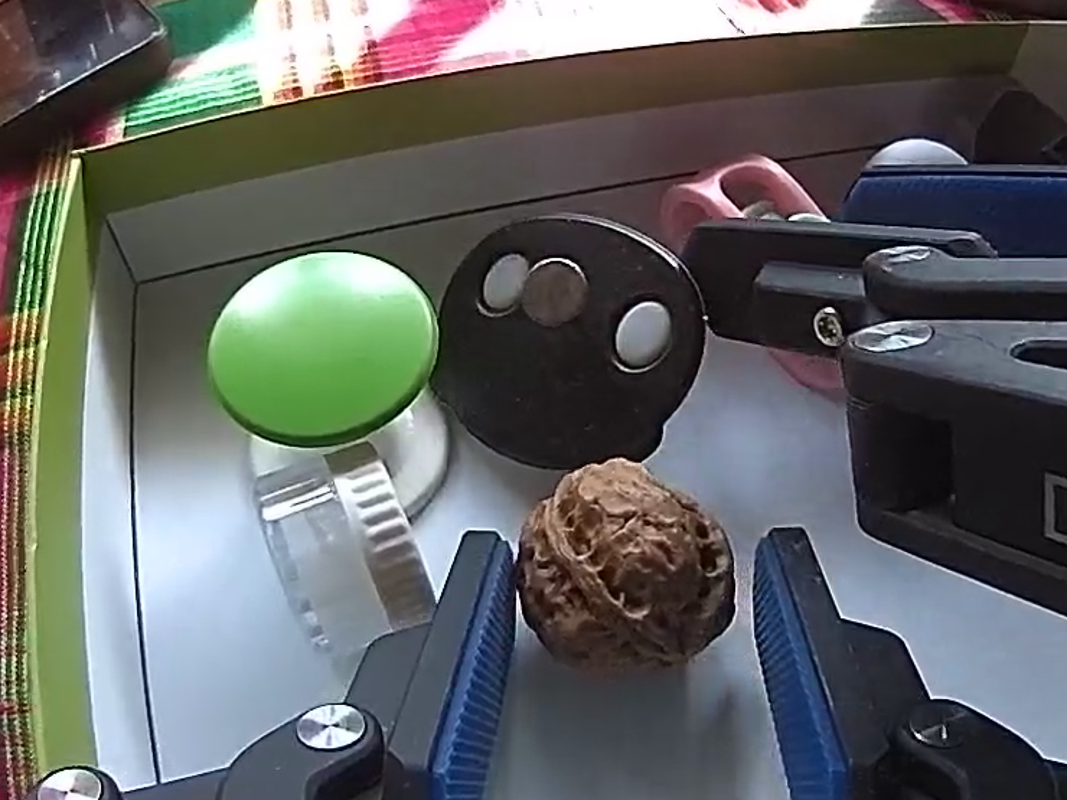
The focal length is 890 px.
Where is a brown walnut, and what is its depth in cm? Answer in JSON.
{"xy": [627, 584], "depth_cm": 10.6}
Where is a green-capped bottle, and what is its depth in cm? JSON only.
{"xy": [325, 343], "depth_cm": 11.7}
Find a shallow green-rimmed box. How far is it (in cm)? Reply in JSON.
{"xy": [84, 271], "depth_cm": 12.8}
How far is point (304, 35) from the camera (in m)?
0.213
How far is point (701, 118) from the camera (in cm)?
17.6
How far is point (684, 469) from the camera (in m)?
0.146
